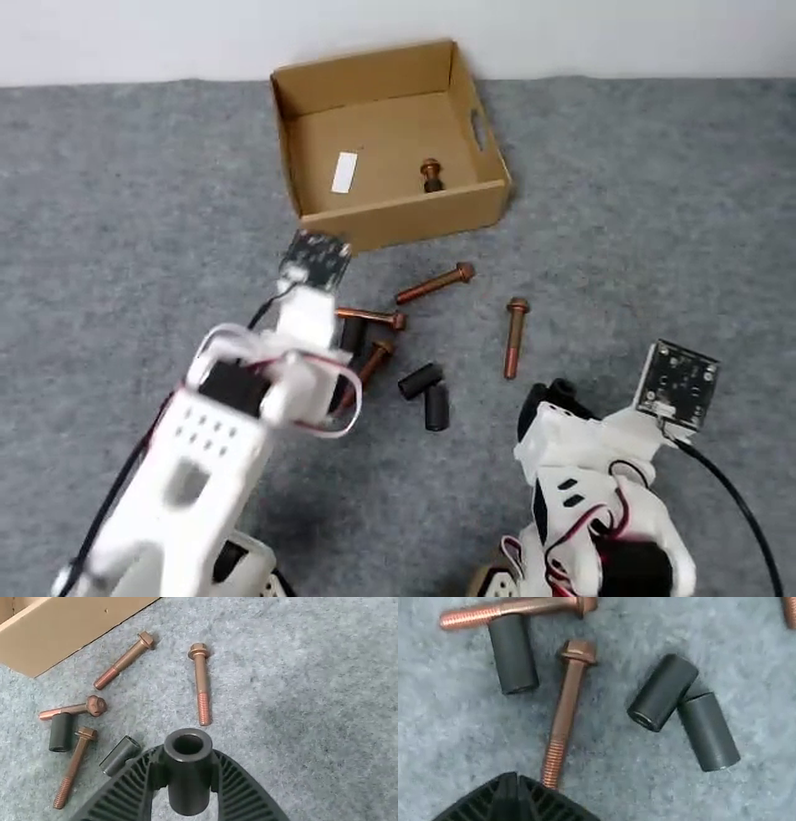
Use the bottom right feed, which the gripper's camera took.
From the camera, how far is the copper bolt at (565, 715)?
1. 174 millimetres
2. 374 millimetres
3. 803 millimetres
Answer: 1
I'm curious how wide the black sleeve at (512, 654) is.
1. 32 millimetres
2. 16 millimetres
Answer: 2
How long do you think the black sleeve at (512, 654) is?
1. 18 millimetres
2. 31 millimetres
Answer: 2
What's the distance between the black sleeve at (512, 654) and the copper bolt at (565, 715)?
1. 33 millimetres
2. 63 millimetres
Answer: 1
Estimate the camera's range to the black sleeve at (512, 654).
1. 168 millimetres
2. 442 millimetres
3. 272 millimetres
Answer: 1
